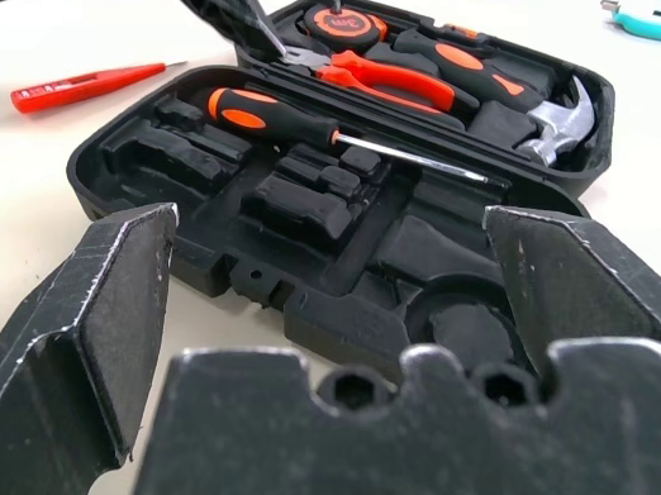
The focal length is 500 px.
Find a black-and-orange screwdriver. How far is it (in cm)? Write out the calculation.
Position in the image: (256, 113)
Edges: (209, 100), (486, 183)
Size in the image = √((486 − 209)² + (183 − 100)²) = 289 px
True size ≈ 16.7 cm
Distance from the camera = focal length × true size / size in the image = 500 × 16.7 / 289 = 28.9 cm
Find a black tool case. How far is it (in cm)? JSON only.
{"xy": [360, 242], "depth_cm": 24.6}
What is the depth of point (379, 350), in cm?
19.3
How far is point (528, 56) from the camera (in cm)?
36.9
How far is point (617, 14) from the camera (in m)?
0.477
